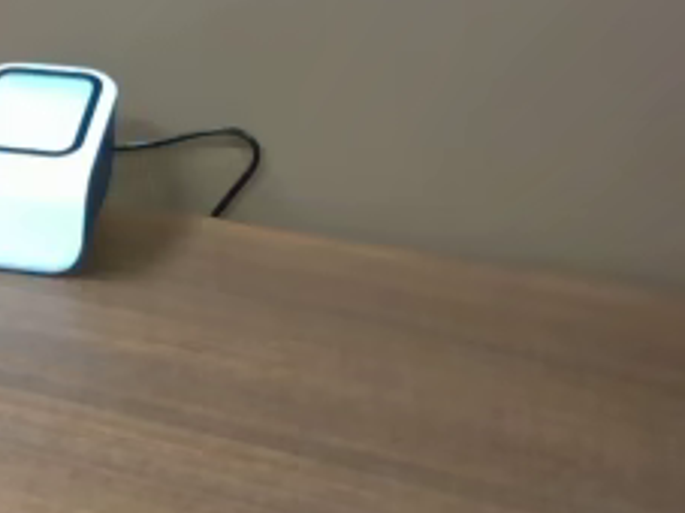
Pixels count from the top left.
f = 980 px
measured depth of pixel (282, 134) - 63.9 centimeters.
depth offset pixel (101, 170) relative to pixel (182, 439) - 14.0 centimeters.
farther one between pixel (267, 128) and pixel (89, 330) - Pixel (267, 128).
